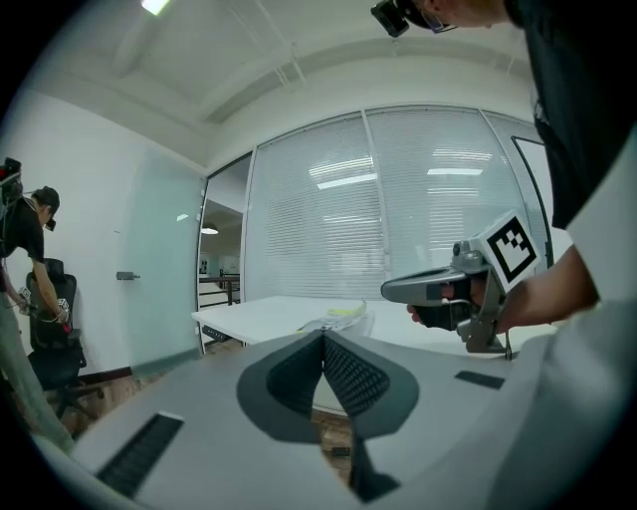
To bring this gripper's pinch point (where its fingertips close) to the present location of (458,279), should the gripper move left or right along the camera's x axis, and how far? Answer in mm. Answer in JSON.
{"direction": "right", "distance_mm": 142}

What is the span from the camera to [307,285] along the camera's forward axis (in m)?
0.980

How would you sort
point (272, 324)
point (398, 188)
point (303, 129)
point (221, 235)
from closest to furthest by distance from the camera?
point (272, 324) → point (398, 188) → point (303, 129) → point (221, 235)

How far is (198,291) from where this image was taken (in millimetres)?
1523

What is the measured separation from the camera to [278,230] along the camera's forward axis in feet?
3.604

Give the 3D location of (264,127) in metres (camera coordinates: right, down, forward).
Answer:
(-0.600, -1.401, 1.288)

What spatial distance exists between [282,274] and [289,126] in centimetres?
138.5

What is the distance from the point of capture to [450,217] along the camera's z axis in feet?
2.262

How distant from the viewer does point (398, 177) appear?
0.816 m

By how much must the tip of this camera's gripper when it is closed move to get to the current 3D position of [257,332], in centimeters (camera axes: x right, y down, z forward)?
(-18.5, 16.7, 27.4)

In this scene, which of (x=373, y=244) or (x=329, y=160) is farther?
(x=329, y=160)

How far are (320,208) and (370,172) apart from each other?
0.412m

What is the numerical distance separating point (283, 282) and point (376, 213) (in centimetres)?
77.4

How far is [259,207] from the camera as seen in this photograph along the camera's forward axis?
1188 millimetres

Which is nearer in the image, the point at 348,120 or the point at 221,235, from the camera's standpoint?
the point at 348,120

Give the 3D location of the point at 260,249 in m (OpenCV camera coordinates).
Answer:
(-0.467, -0.046, 1.142)

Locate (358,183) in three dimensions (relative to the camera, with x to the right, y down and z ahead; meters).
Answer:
(0.259, -0.470, 0.914)

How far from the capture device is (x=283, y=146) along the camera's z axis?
1.177 metres

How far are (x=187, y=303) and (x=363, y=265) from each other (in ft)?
6.369

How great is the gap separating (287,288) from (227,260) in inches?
66.57

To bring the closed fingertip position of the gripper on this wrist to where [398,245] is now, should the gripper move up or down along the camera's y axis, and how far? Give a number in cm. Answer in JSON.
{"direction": "up", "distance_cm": 10.9}

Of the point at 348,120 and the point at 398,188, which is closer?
the point at 398,188

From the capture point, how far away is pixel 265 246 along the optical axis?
1.127 m

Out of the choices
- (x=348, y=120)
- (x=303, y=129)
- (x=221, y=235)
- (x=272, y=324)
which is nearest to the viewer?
(x=272, y=324)

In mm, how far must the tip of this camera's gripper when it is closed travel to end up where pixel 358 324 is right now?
355

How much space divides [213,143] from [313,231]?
7.286ft

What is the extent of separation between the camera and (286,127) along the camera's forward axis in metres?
1.177
